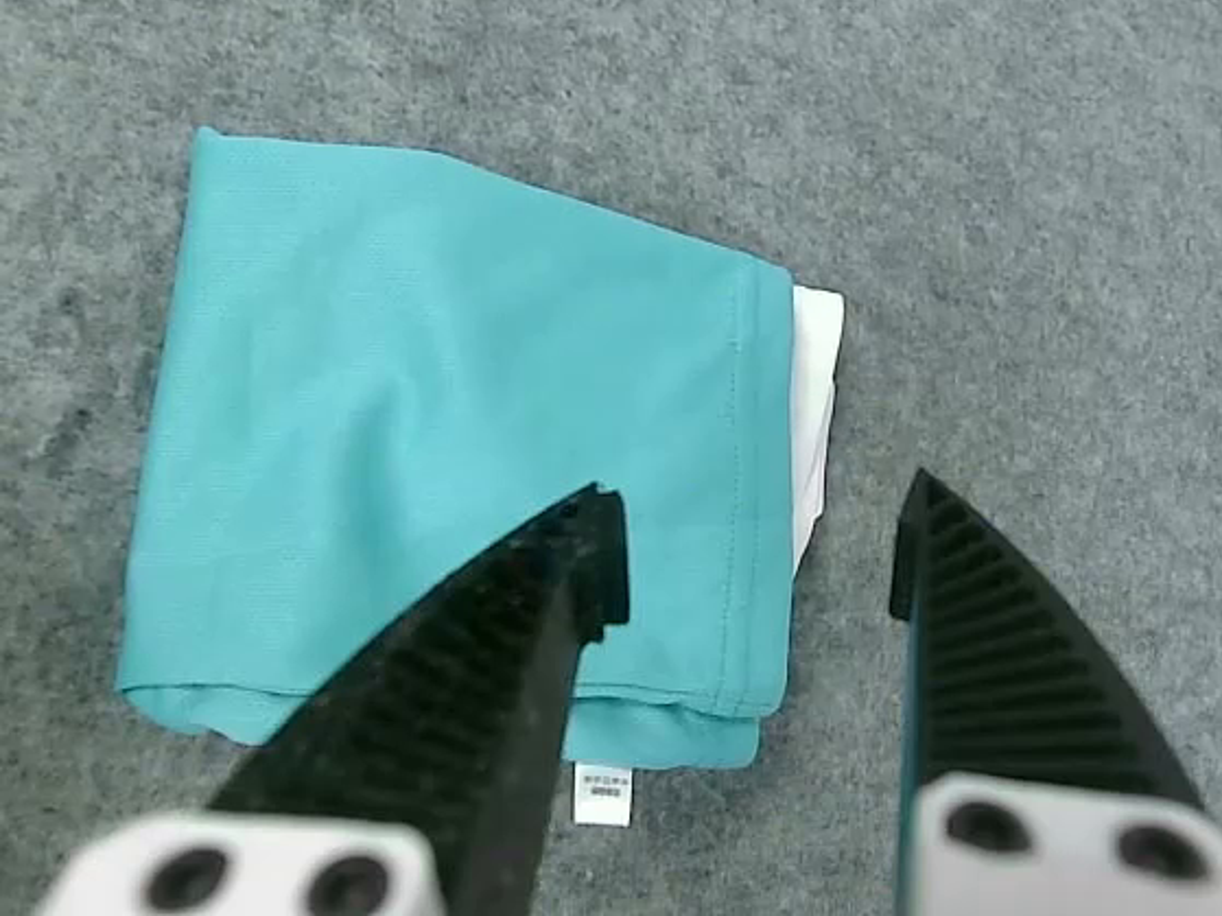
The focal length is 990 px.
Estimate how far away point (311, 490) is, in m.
0.24
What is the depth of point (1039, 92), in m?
0.40
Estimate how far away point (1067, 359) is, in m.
0.39
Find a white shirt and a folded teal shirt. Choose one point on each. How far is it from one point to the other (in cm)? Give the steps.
White shirt: pixel (814, 390), depth ≈ 31.7 cm
Folded teal shirt: pixel (438, 412), depth ≈ 25.4 cm
Gap in the image plane ≈ 10.5 cm
Depth gap = 31.7 − 25.4 = 6.3 cm
Distance = √(gap in the image plane² + depth gap²) = √(10.5² + 6.3²) = 12.2 cm
